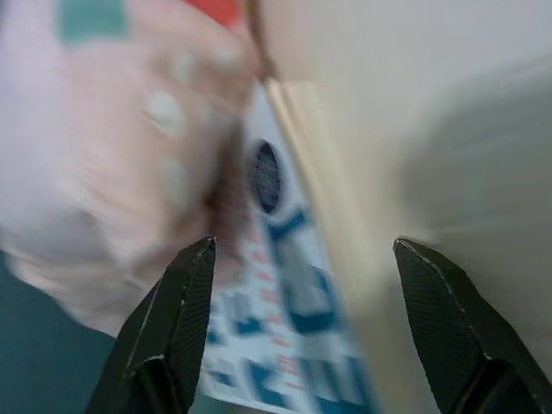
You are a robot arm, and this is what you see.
Q: camera to point (x=344, y=133) distance pls
Give it in centimeters.
A: around 11.7 centimetres
Q: Point (x=368, y=138) vs point (x=186, y=318): how much deeper into the scene is the first, in centimeters?
A: around 3.1 centimetres
Q: Point (x=330, y=87) or point (x=132, y=345): which one is farther away from the camera?
A: point (x=330, y=87)
Q: What distance is point (x=432, y=234) from the camera at, in centimeters?
A: around 10.1 centimetres
Q: Distance of point (x=425, y=111) from the lens, in centimeters?
A: around 9.1 centimetres
